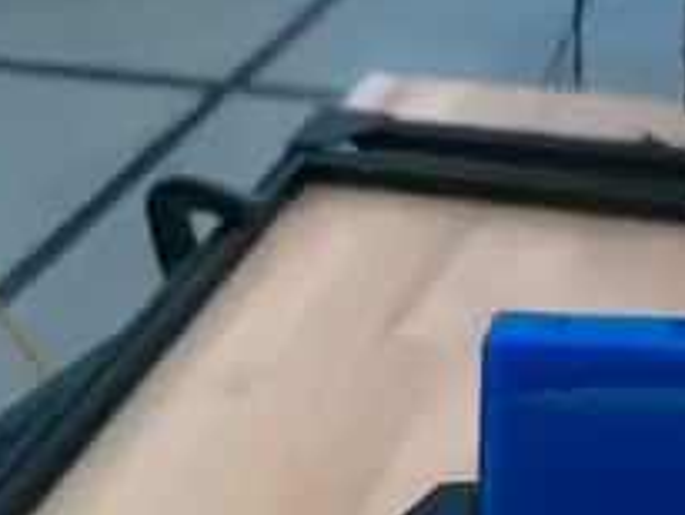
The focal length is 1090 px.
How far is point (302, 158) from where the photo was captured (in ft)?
2.622

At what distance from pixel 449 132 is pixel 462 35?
2198 mm

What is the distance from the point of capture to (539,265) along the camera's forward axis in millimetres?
682

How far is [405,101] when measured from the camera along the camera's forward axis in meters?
0.861

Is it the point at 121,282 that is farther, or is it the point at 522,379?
the point at 121,282

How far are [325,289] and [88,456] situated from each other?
177 millimetres

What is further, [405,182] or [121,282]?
[121,282]

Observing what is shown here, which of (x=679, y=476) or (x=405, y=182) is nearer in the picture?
(x=679, y=476)

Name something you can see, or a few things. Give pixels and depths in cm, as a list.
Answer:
- blue block (669, 489): 8.8 cm

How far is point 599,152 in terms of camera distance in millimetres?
756

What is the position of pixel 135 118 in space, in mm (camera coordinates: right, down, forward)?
(-473, -324, 2735)

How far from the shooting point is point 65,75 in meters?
2.996

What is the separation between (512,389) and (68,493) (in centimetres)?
51.8

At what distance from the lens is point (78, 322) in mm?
2092

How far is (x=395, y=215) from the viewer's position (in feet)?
2.473

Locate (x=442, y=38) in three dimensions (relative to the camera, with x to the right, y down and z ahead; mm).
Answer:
(276, -580, 2923)

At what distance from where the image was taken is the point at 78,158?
8.553 ft

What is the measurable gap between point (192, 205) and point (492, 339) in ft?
2.203
